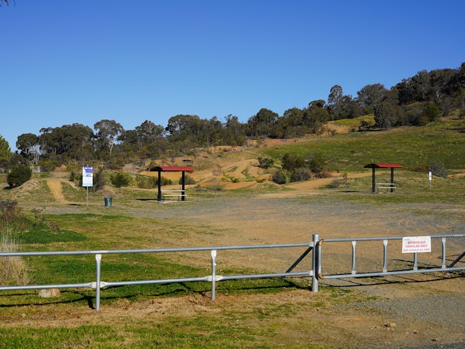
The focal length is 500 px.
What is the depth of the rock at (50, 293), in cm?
821.1
